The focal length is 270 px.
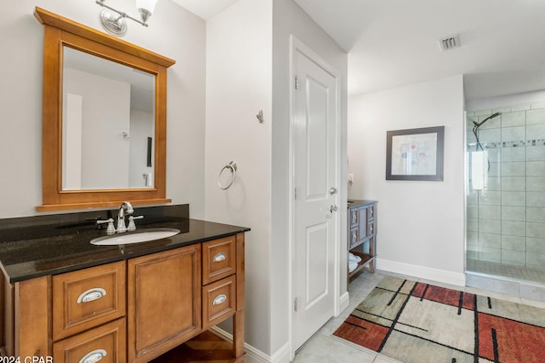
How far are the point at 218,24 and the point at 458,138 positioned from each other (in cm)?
271

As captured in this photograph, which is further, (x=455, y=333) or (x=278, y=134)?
(x=455, y=333)

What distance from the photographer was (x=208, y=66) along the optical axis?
77.6 inches

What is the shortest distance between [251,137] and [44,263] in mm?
1138

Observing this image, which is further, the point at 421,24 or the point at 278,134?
the point at 421,24

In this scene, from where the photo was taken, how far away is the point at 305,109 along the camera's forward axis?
188cm

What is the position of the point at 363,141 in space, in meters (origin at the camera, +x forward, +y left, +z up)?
(3.59, -1.24, 0.55)

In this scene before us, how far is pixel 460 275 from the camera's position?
2.88 m

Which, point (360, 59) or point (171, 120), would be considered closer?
point (171, 120)

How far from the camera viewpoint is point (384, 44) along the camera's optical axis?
90.6 inches

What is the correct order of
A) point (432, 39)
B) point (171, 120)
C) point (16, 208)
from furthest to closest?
point (432, 39) > point (171, 120) > point (16, 208)

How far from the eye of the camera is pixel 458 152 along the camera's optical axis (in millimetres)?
2880

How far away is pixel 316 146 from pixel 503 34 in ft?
5.80

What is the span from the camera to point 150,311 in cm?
106

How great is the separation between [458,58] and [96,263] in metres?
3.20

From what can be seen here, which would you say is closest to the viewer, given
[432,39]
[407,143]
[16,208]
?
[16,208]

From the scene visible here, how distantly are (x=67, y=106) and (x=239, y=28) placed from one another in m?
1.10

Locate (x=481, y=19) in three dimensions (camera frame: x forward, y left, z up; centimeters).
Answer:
(191, -153, 118)

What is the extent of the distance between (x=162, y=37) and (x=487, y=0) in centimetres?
213

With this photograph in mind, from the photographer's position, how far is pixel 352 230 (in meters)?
2.73

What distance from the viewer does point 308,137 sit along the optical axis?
75.3 inches

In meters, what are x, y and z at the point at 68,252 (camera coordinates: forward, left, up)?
(0.98, 0.74, -0.26)

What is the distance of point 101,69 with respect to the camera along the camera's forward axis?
149cm
